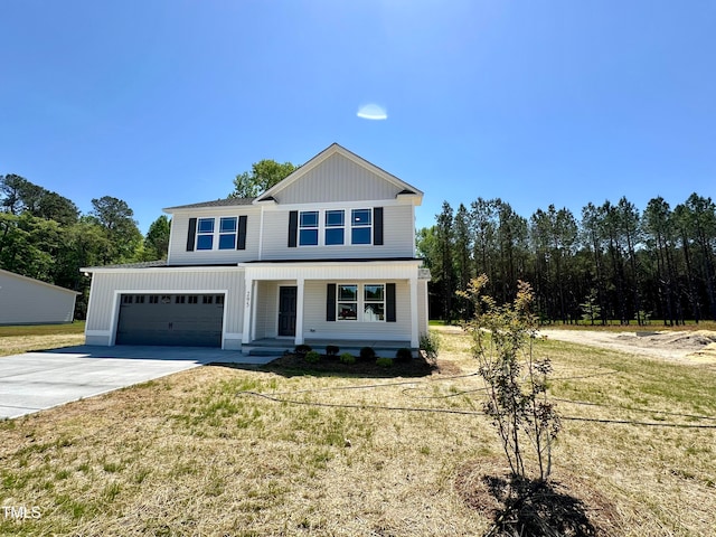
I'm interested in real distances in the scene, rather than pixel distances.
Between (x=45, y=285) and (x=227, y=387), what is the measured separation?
33565 mm

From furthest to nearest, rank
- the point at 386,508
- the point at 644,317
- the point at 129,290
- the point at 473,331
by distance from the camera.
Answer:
the point at 644,317 > the point at 129,290 > the point at 473,331 > the point at 386,508

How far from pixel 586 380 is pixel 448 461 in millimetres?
6773

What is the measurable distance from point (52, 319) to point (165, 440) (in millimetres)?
36504

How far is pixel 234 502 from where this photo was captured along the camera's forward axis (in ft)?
9.17

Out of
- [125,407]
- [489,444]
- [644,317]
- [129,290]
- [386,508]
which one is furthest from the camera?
[644,317]

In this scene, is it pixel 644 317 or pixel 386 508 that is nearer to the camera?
pixel 386 508

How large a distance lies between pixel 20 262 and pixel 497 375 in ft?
158

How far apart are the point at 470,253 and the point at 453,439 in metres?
38.9

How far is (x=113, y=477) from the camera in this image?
3186mm

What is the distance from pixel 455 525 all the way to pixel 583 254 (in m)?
46.6

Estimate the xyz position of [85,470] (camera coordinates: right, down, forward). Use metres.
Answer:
(-2.94, 2.18, 3.30)

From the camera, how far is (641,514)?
2738mm

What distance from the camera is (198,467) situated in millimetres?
3406

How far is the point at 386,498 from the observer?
2.91 m

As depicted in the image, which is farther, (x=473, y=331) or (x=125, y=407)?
(x=125, y=407)

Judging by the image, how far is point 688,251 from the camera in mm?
36094

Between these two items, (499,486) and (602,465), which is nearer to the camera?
(499,486)

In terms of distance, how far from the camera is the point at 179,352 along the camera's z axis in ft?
37.5

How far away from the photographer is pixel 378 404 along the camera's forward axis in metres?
5.89

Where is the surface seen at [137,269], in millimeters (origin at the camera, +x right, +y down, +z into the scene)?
(-9623, 24, 13328)

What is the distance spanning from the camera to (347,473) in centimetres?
336

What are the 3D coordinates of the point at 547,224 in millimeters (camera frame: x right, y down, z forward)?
(23237, -5415, 37500)
